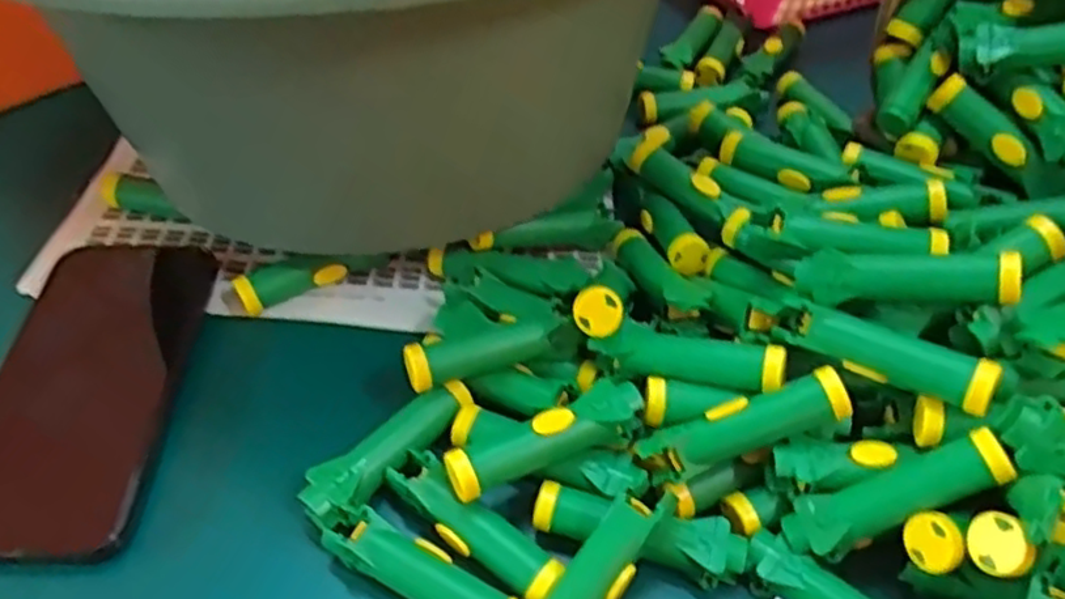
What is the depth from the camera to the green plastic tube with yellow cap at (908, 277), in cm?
32.5
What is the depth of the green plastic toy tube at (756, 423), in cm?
31.6
